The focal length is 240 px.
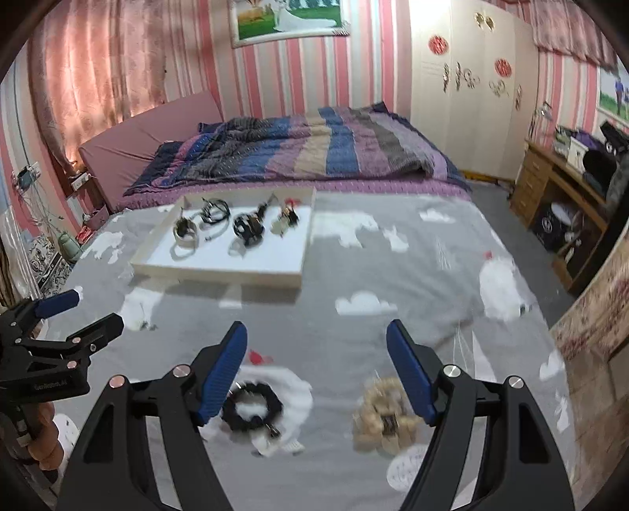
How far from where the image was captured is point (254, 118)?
168.3cm

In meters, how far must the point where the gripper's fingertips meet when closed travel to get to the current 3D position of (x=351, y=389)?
0.158

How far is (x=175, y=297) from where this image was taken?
0.338 m

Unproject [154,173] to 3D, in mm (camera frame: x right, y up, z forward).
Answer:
(-1145, 603, 1373)

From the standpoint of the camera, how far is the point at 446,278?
0.336 metres

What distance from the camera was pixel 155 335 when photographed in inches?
11.33

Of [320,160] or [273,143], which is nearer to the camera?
[320,160]

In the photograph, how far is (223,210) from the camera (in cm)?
49.8

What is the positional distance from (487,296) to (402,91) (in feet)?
8.578

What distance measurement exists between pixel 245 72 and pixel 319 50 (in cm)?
91.5

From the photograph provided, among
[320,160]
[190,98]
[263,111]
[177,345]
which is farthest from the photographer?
[263,111]

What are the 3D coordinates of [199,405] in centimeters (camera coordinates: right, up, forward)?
(-3.7, -4.7, 6.0)

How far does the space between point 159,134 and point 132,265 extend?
1935 millimetres

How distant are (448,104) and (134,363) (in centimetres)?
271.6

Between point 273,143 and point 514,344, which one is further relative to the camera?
point 273,143

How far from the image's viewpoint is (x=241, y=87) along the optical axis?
2.317 meters

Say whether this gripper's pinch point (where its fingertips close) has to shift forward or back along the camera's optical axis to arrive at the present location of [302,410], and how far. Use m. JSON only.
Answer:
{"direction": "forward", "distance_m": 0.092}

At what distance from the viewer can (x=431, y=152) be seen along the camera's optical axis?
1220 millimetres

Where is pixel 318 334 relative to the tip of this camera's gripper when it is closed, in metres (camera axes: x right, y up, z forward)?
(0.003, -0.058, 0.162)

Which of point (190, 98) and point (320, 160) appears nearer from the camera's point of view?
point (320, 160)

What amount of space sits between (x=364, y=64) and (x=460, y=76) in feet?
3.591

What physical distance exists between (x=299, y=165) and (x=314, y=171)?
10.0 cm

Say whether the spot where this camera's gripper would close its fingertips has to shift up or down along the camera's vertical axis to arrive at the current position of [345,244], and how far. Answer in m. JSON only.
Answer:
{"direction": "up", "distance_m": 0.060}

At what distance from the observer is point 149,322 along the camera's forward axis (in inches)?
11.89

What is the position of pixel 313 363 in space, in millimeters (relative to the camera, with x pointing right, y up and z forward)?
(-3, -122, 263)

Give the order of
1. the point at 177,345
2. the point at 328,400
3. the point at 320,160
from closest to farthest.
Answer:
the point at 328,400 → the point at 177,345 → the point at 320,160

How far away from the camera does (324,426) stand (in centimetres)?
20.8
